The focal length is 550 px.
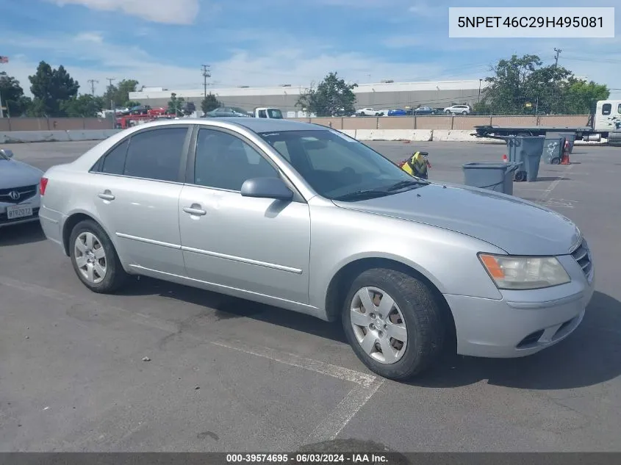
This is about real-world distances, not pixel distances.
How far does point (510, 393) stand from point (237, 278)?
2.09 metres

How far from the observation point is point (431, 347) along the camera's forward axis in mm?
3449

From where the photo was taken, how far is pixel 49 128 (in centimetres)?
5400

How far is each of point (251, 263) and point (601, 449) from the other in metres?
2.50

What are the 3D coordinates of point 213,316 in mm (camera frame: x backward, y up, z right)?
(-4855, -733, -849)

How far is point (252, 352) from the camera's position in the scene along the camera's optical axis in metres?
4.14

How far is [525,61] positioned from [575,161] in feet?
123

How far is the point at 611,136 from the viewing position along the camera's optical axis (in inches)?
1178

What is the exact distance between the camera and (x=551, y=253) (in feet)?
11.3

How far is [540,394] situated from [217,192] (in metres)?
2.70

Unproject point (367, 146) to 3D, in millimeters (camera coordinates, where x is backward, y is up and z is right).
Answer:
(-5398, 836, 550)

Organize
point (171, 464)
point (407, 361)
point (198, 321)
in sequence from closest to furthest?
point (171, 464) → point (407, 361) → point (198, 321)

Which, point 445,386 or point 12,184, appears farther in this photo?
point 12,184

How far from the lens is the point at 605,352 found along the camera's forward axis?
13.2ft

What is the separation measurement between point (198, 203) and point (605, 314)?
11.7ft

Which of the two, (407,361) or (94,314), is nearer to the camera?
(407,361)

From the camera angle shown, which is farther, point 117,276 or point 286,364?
point 117,276

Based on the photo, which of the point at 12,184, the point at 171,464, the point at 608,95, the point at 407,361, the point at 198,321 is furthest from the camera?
the point at 608,95

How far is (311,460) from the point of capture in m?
2.87

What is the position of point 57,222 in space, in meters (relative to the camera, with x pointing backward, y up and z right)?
(-5.54, 0.10, -2.52)

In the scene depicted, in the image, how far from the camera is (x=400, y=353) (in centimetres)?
356

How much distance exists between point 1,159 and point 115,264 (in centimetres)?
468

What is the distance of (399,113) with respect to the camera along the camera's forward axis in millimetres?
72812
